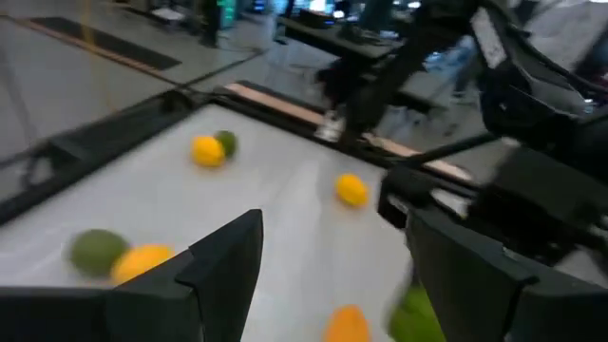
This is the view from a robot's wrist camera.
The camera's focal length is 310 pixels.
To get farther from the green fruit seen at (x=98, y=247), which way should the gripper slide sideways in the camera's view, left or right? -> right
To push the green fruit seen at (x=98, y=247) off the nearer of the photo's left and right edges, which side of it do I poke, right or left? -> right
Suppose a grasp at the current spot misses the yellow fruit seen at (x=146, y=256). Seen from the camera, which side of the yellow fruit seen at (x=146, y=256) did the empty grasp land on, right or left? -> right
